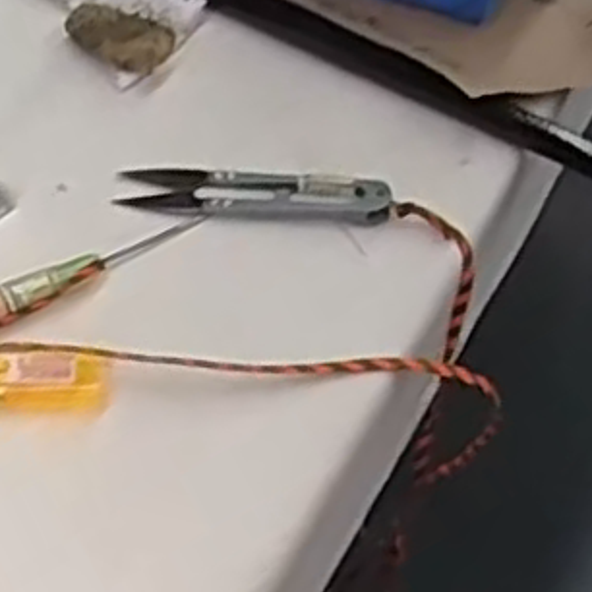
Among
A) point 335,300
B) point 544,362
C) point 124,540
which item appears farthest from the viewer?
point 544,362

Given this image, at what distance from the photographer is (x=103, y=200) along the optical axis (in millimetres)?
474

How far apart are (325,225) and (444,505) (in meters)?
1.486

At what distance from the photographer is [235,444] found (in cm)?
40.9

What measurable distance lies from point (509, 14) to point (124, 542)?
0.962ft

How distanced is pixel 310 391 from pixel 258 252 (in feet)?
0.204

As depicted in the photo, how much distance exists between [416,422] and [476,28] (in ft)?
0.560

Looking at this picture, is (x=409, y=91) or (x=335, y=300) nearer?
(x=335, y=300)

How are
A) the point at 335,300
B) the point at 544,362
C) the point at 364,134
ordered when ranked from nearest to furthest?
1. the point at 335,300
2. the point at 364,134
3. the point at 544,362

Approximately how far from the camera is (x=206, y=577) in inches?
15.33

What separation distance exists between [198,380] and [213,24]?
0.623 ft

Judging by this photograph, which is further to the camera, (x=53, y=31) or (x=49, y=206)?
(x=53, y=31)

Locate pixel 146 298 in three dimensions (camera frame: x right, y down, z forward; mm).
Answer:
(-53, 1, 438)

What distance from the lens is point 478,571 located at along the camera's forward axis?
6.476 feet

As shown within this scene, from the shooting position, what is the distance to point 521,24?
0.536m

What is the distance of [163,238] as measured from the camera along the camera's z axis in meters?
0.455

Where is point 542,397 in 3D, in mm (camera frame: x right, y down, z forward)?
(327, 136, 1708)

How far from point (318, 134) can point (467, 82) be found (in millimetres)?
62

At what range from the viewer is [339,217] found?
469 mm

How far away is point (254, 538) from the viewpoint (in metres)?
0.401

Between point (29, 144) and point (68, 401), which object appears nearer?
point (68, 401)

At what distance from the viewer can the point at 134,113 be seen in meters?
0.507

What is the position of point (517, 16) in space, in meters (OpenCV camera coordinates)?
(0.094, -0.119, 0.544)
